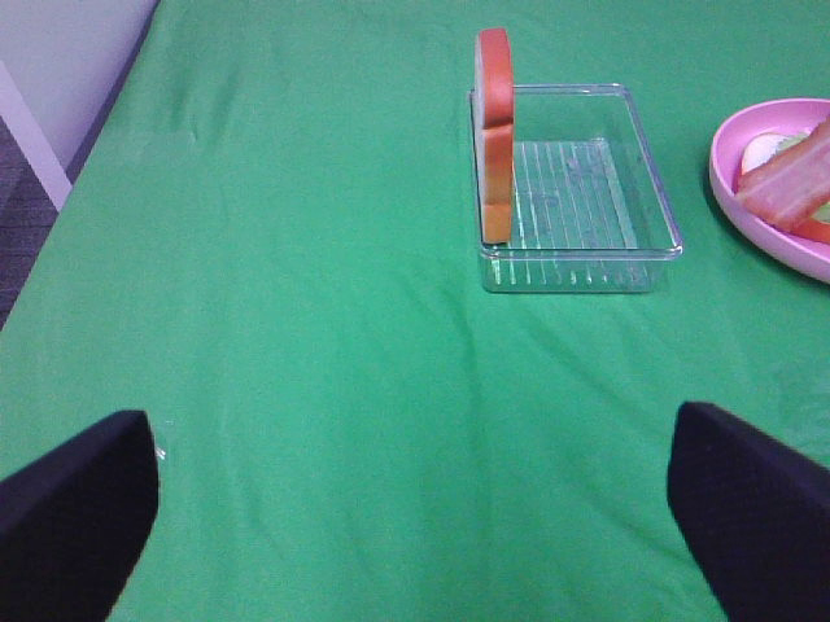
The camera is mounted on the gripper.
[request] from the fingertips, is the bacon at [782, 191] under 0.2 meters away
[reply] No
